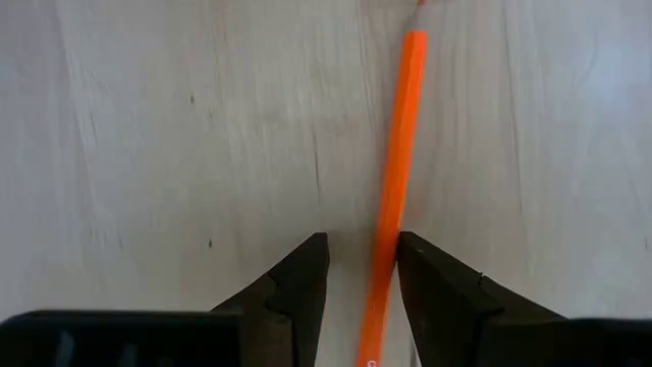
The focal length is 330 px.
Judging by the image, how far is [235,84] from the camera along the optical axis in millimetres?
92

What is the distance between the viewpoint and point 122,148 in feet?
0.303

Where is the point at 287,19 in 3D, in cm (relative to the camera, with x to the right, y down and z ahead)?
(-1.1, -4.6, 9.0)

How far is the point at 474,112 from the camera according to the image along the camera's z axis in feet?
0.311

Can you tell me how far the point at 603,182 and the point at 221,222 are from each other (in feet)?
0.376

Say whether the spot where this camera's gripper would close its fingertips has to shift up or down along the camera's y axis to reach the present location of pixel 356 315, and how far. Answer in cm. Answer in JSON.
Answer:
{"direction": "down", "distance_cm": 2.0}

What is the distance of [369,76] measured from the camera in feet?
0.305

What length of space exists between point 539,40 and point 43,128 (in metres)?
0.142

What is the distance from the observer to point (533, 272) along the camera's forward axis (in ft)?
0.330

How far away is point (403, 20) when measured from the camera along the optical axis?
0.092 meters

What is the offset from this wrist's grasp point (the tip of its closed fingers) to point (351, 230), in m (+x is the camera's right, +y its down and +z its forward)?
(-0.003, -0.006, -0.012)

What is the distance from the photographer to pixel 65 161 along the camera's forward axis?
9.2 centimetres

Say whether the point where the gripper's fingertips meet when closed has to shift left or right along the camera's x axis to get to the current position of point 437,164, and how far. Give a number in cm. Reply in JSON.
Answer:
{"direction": "right", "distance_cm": 2.2}

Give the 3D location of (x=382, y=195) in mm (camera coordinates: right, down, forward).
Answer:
(16, 2, 96)

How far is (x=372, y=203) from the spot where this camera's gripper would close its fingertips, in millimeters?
19

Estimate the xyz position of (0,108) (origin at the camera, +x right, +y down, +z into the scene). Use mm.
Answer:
(-91, -22, 90)

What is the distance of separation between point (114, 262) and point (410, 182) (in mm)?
89

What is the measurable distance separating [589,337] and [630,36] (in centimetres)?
10.0

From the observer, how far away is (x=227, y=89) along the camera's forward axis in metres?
0.092

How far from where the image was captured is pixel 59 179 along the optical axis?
0.304 ft

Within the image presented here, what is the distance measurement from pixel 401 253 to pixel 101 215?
0.288 feet
